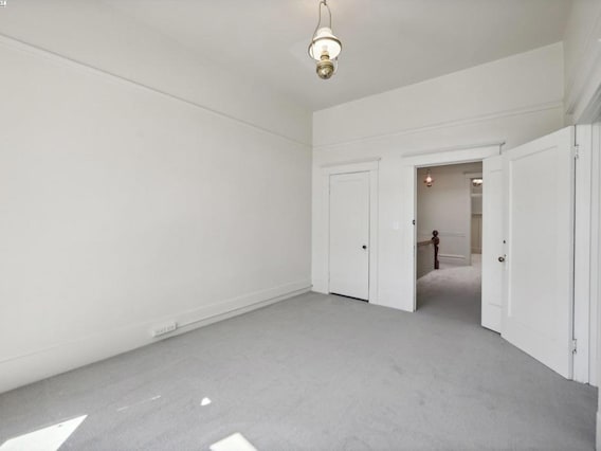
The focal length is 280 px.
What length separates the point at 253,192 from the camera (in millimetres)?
4269

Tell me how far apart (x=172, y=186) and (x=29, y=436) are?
2.35 m

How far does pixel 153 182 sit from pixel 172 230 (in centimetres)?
57

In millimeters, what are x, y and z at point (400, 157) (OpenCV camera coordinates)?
(1562, -1065, 4399)

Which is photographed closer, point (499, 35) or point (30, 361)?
point (30, 361)

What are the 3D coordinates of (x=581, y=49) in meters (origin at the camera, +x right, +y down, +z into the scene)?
(2.36, -1.48, 2.34)

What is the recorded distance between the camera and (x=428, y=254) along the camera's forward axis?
7.24 metres

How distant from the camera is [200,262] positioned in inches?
142

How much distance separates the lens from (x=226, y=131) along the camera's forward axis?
153 inches

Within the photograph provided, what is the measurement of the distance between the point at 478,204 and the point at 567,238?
997 cm

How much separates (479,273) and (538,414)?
586 cm

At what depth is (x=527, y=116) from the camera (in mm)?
3389

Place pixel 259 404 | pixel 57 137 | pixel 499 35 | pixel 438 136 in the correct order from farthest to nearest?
pixel 438 136 → pixel 499 35 → pixel 57 137 → pixel 259 404

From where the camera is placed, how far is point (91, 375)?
251 centimetres

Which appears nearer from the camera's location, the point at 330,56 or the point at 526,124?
the point at 330,56

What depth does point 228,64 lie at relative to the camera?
12.3 ft

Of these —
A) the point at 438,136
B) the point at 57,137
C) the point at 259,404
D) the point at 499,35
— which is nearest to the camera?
the point at 259,404

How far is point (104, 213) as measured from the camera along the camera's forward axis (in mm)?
2789

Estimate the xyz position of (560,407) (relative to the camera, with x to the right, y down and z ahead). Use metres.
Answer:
(1.92, 1.34, 2.06)

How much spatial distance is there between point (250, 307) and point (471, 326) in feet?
9.85

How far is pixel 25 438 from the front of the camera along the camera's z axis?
1.79m

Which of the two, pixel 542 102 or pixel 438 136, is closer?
pixel 542 102

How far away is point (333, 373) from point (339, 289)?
2578 mm
